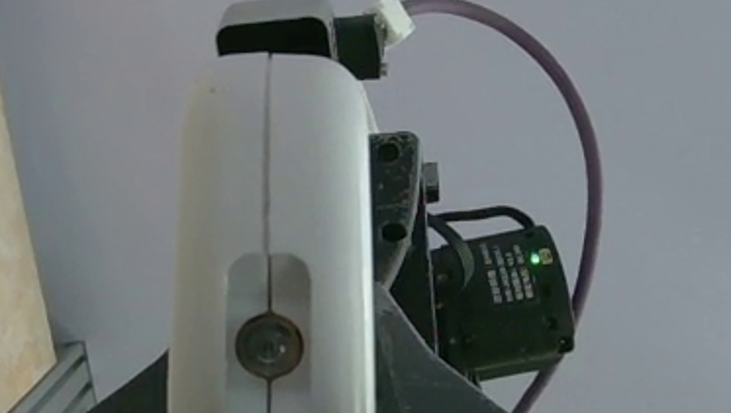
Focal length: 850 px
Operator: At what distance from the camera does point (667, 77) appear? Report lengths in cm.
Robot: 82.0 cm
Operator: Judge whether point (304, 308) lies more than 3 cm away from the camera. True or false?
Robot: true
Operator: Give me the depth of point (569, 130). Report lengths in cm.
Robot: 82.9 cm
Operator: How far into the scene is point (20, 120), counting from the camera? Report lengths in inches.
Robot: 31.7 in
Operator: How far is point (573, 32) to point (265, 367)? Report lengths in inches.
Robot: 30.8 in
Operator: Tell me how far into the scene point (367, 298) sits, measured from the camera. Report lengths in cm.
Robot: 8.0 cm
